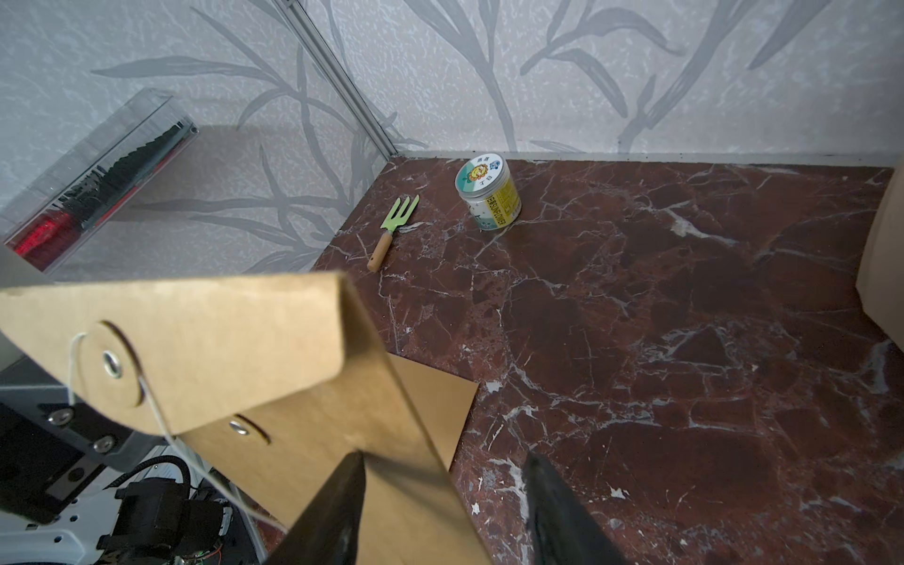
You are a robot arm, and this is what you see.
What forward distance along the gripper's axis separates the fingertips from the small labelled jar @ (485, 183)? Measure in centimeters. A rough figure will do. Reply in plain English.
The approach depth from the fingertips to the small labelled jar @ (485, 183) is about 42 cm.
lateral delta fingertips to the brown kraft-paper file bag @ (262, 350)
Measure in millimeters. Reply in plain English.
The lateral move that lines the hand up with the brown kraft-paper file bag @ (262, 350) is 33 mm to the left.
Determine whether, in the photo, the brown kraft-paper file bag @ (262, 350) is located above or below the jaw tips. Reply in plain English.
The brown kraft-paper file bag @ (262, 350) appears above the jaw tips in the photo.
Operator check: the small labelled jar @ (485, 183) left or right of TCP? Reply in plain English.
From the hand's current position, the small labelled jar @ (485, 183) is to the right.
